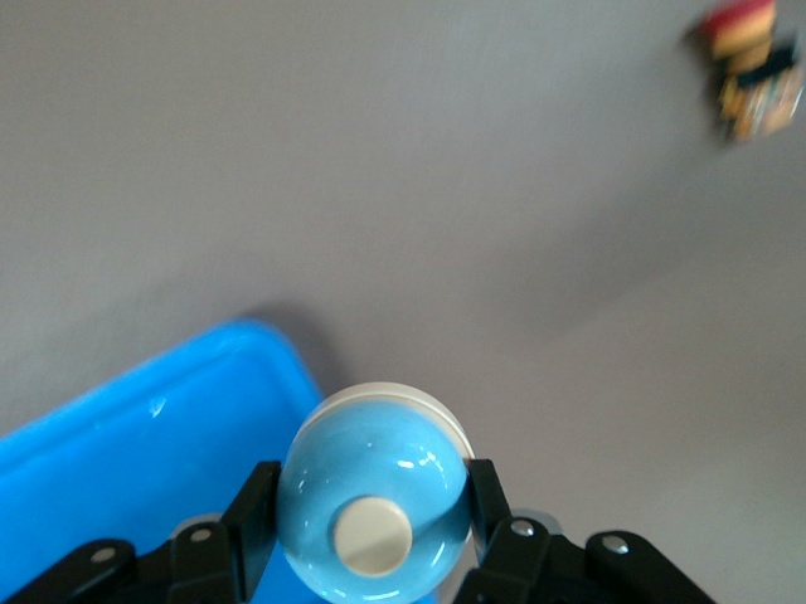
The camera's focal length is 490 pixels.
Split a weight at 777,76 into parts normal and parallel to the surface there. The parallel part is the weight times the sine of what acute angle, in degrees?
6°.
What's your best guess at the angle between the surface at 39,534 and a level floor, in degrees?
1°.
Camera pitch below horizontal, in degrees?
79°.
